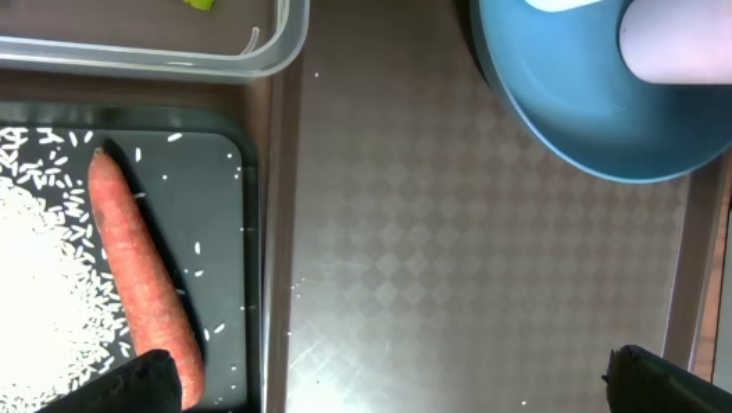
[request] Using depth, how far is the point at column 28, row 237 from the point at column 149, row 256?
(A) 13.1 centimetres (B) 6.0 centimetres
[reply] B
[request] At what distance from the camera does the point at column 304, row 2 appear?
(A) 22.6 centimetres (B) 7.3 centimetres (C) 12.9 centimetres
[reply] A
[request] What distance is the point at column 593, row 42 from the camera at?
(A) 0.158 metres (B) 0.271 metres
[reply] B
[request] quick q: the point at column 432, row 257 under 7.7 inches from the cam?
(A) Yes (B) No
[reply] B
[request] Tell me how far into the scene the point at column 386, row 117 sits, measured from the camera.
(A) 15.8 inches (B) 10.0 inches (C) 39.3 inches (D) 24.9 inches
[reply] B
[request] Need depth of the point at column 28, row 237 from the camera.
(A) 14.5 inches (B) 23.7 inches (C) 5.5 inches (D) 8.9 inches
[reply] D
